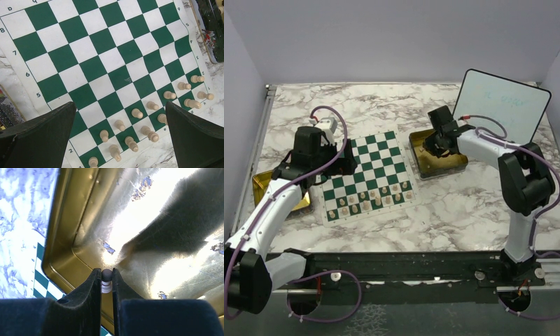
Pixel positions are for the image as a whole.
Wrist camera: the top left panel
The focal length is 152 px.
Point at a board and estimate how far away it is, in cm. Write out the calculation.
Location: (92, 66)
Edge pixels: (30, 98), (184, 8)
Size in pixels = √((184 - 30)² + (98 - 8)²) = 178 px
Actual size ≈ 33.5 cm
Depth = focal length · actual size / size in pixels = 152 · 33.5 / 178 = 28.6 cm
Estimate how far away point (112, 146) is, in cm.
28.0
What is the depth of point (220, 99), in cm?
34.9
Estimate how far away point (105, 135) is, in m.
0.257
